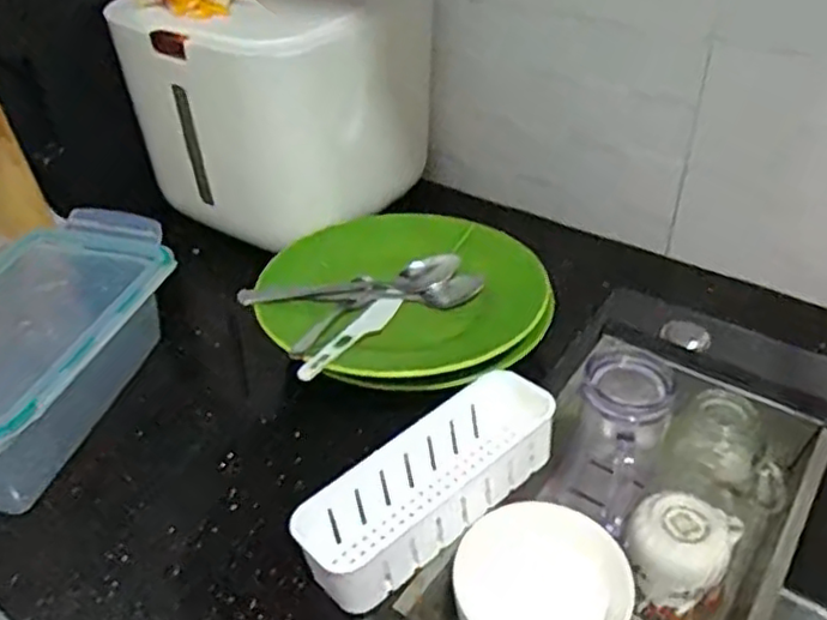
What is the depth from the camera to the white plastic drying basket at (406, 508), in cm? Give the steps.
Edge pixels: (313, 579), (540, 387)
Physical span parallel to the image plane ~ 21.6 cm
Span in pixels = sqrt((540 - 313)**2 + (579 - 387)**2) = 297 px
Focal length ~ 760 px
Depth = focal length * physical span / span in pixels = 760 * 21.6 / 297 = 55.3 cm
